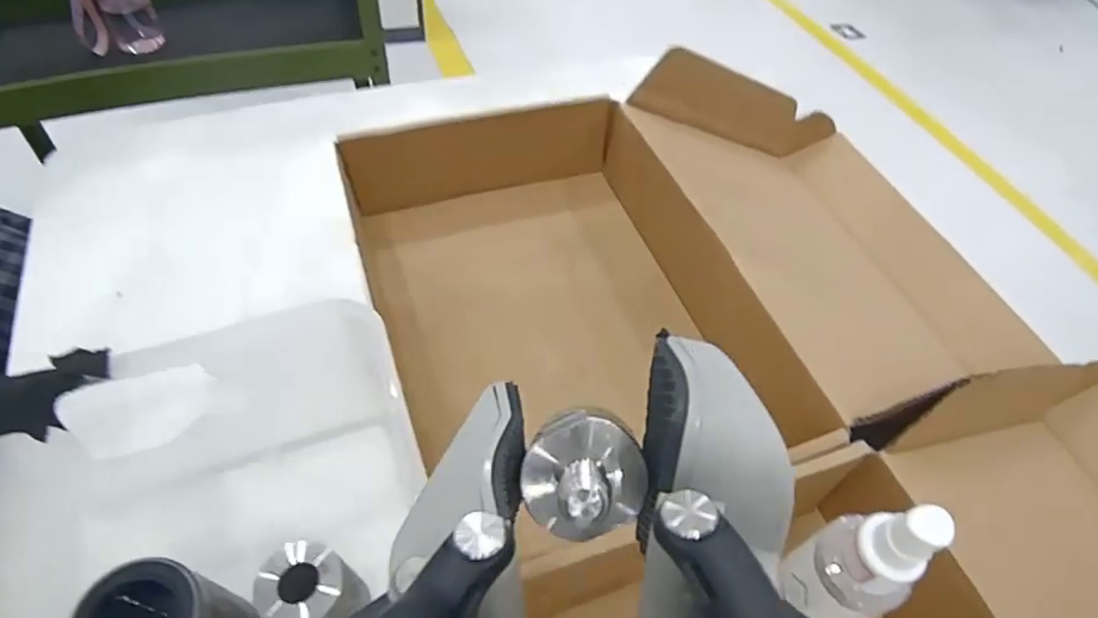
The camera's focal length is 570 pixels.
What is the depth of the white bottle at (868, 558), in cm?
21.5
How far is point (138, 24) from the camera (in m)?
0.845
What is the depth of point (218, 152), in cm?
47.4
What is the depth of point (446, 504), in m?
0.099
